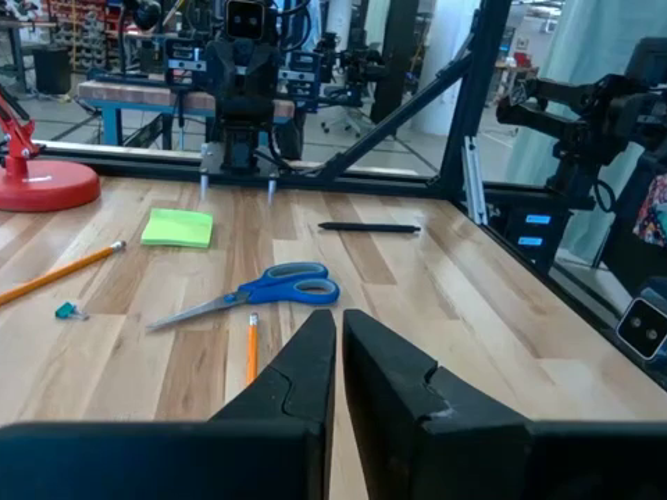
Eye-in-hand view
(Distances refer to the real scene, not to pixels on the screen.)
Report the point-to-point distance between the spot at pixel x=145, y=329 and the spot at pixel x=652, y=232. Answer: 2.52 m
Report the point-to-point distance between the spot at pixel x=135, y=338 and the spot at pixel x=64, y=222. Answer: 0.26 m
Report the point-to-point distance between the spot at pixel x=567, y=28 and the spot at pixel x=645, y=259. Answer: 1.27 m
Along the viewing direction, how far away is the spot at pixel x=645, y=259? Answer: 2.27 m
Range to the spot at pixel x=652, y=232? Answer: 2.23 m
